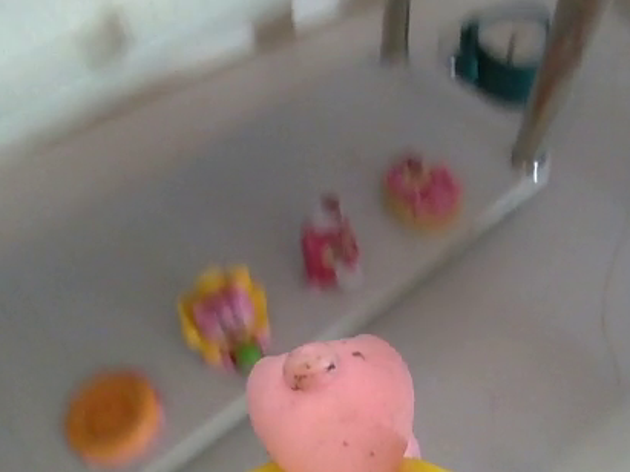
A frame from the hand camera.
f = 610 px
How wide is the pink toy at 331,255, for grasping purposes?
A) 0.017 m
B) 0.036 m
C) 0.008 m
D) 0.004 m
B)
